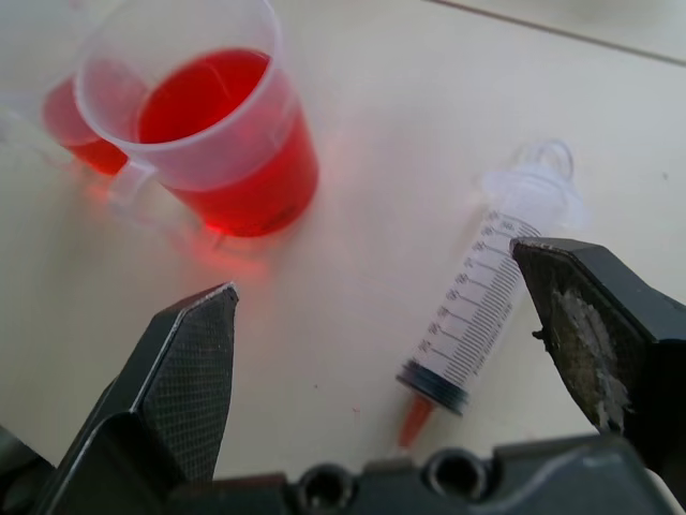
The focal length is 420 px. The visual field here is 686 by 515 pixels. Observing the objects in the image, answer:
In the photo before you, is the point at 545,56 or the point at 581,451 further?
the point at 545,56

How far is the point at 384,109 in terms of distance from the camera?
25.3 centimetres

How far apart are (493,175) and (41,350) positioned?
0.272 m

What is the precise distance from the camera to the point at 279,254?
232mm

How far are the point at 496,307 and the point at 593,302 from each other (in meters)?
0.120

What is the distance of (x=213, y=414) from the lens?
7.7 centimetres

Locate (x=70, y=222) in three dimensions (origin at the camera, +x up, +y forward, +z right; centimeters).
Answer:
(2.1, 26.2, -16.7)

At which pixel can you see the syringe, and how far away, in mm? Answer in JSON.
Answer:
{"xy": [478, 312], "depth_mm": 184}

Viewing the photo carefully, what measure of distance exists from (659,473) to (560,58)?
0.876ft

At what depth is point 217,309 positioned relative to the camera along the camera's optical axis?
0.298 ft

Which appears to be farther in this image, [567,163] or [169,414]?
[567,163]

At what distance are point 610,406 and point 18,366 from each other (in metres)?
0.282

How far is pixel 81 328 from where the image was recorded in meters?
0.239

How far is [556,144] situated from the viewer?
234 mm

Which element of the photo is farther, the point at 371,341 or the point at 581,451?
the point at 371,341

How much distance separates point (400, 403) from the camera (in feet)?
0.656

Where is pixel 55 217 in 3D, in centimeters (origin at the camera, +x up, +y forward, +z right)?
(2.5, 26.4, -17.8)

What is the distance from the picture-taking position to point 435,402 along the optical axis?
174 millimetres
